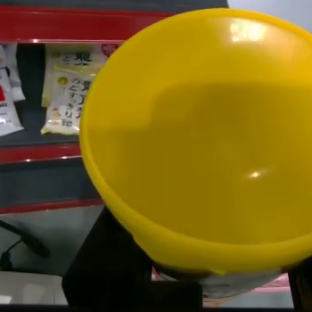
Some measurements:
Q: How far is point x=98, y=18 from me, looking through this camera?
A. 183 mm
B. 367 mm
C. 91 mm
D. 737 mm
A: B
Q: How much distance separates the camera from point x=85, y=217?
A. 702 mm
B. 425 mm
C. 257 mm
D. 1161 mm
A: D
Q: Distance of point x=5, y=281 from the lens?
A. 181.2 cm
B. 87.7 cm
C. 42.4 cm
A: B
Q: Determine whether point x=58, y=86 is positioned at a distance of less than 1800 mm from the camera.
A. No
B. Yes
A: B
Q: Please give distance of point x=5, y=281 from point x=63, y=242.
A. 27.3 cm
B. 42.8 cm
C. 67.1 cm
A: A
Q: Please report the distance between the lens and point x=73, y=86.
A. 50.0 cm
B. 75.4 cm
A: B
